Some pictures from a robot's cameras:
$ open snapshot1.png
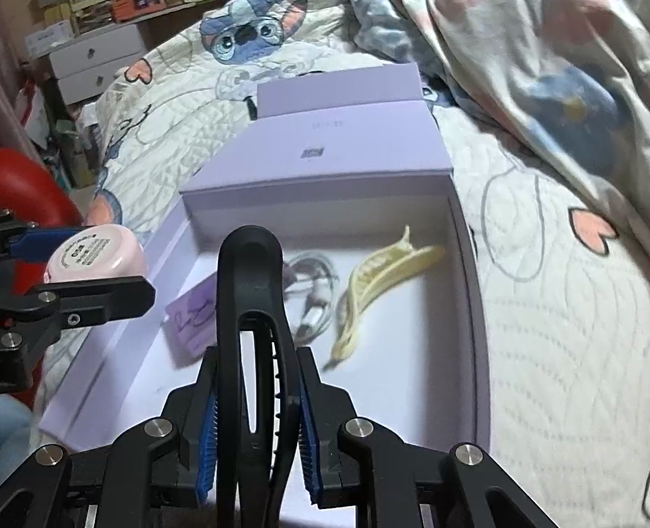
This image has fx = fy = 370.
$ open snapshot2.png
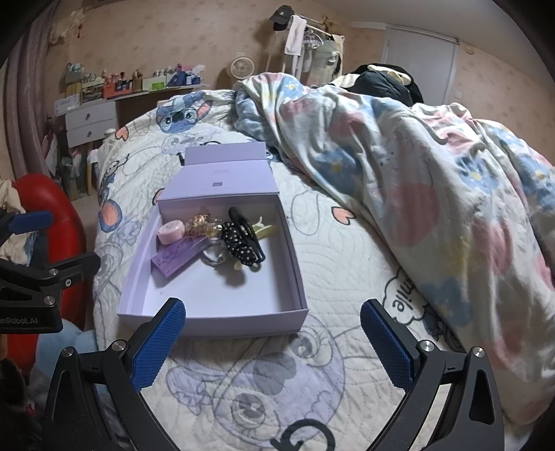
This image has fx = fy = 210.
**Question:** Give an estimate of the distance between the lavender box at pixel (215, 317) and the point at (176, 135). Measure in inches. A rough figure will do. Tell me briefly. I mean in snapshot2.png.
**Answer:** Straight line: 26 inches.

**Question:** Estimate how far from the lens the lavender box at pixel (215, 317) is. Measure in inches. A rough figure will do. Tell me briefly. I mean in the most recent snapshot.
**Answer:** About 8 inches from the camera.

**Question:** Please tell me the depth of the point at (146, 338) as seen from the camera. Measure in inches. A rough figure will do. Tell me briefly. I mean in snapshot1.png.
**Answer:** I'd say 9 inches.

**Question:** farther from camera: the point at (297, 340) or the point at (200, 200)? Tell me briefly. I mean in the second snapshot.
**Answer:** The point at (200, 200), I'd say.

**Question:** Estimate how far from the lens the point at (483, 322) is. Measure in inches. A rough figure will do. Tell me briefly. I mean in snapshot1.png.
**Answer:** About 6 inches from the camera.

